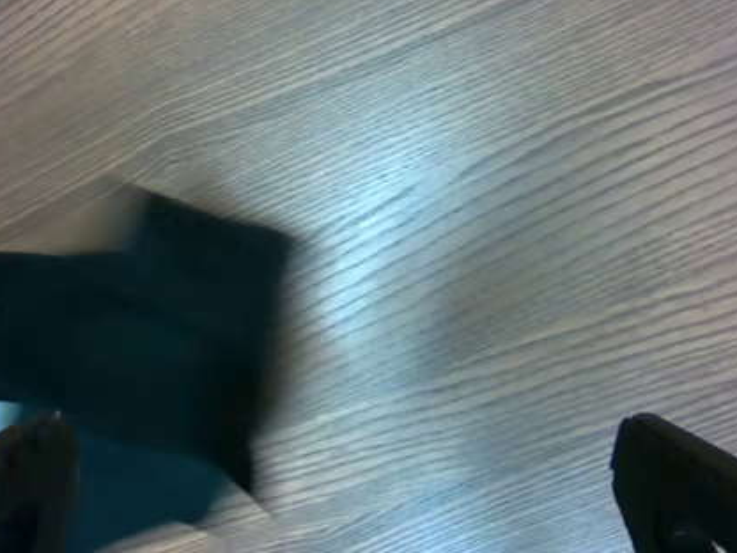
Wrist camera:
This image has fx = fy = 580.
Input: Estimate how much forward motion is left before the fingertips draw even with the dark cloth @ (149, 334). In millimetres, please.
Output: 266 mm
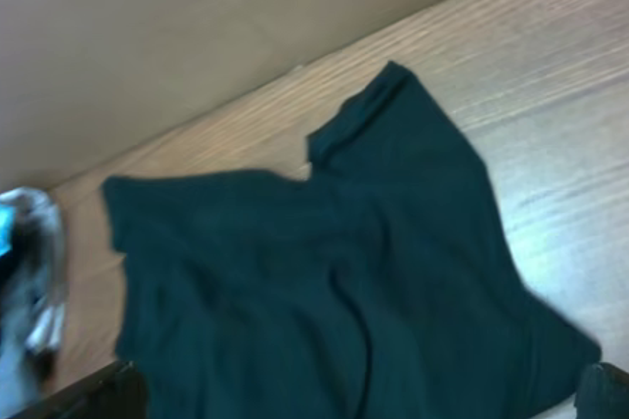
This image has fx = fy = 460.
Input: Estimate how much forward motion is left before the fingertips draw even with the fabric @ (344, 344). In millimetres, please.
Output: 315 mm
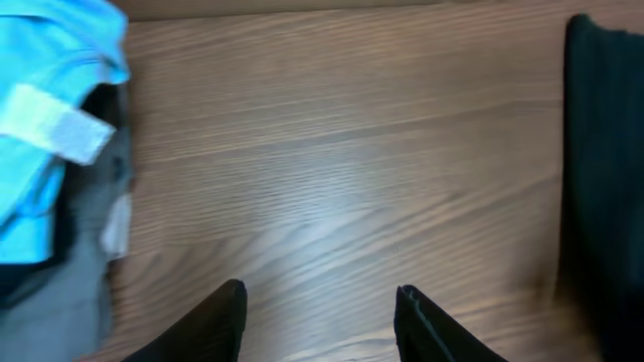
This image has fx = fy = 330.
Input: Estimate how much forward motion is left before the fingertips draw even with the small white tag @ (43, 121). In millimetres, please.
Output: 98 mm
